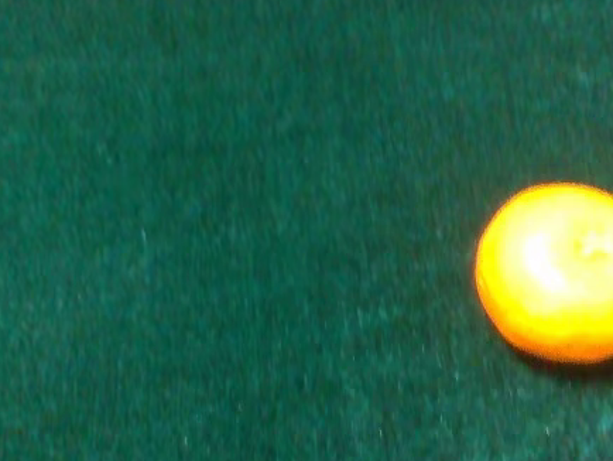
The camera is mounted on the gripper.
> Depth comparison between pixel (439, 149) and pixel (538, 317): which is farther?
pixel (439, 149)
> What's the range from the camera to pixel (565, 276)?
13.3 in
> Which is farther from the spot the photo was taken from, pixel (76, 290) or pixel (181, 30)?
pixel (181, 30)
> Estimate the camera's range to pixel (93, 142).
16.5 in
> Give the depth of pixel (458, 156) relative to the camera.
16.5 in
> Estimate the real-world distance between pixel (439, 149) and pixel (76, 290).
7.3 in
